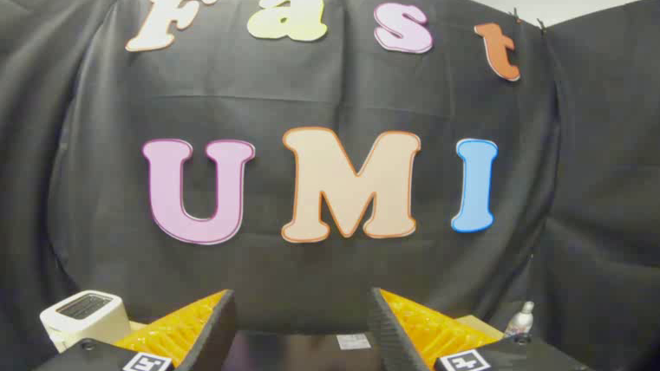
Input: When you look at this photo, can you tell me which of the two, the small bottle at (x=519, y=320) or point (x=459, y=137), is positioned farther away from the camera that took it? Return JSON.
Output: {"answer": "point (x=459, y=137)"}
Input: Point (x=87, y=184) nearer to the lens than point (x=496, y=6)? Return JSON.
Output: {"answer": true}
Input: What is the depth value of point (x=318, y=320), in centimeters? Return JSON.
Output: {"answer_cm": 71.2}
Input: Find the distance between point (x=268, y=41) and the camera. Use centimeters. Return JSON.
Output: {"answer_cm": 67.6}
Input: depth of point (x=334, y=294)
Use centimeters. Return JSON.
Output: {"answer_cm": 71.9}
